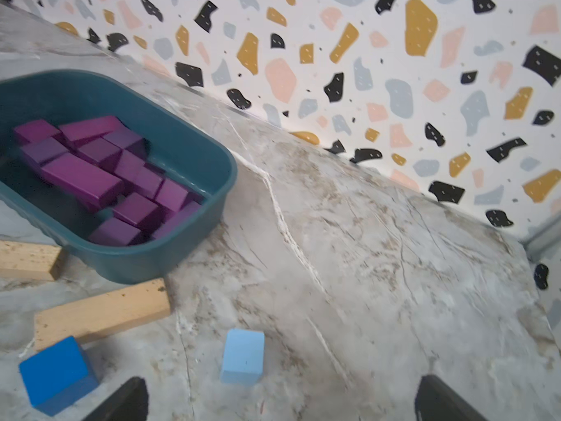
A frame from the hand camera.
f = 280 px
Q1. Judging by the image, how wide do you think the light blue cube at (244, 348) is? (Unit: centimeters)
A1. 2.9 cm

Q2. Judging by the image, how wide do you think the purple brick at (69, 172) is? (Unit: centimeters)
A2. 3.1 cm

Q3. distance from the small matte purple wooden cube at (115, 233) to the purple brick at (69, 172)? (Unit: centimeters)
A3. 7.2 cm

